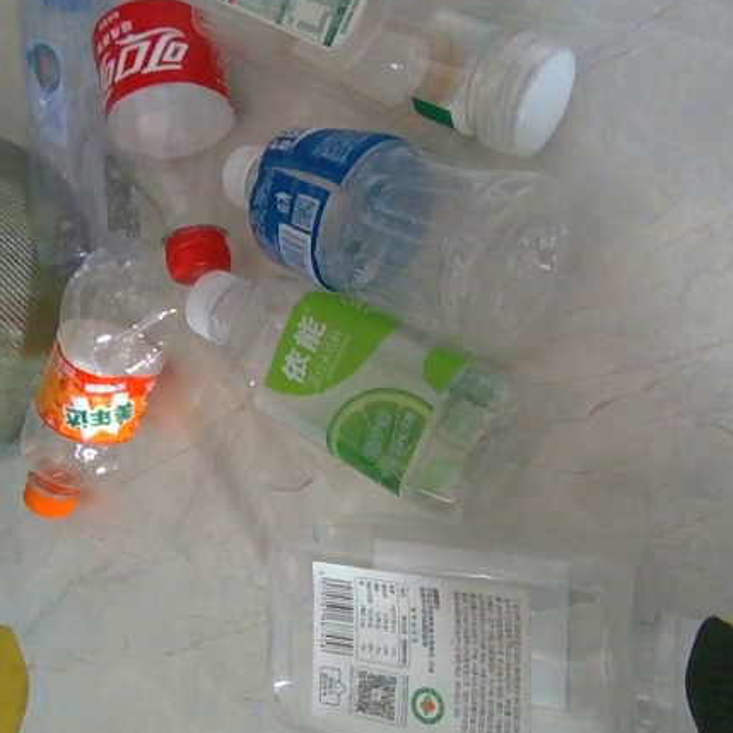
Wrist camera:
Project the centers of the blue-label bottle at (388, 216) and the red-label bottle at (156, 70) onto the image's horizontal axis. Which end of the resulting interval, left or right, comes from the red-label bottle at (156, 70)?
A: right B: left
B: left
Pushing the red-label bottle at (156, 70) from its left side in the image, would it travel toward the middle or the edge of the photo?
A: the edge B: the middle
B: the middle
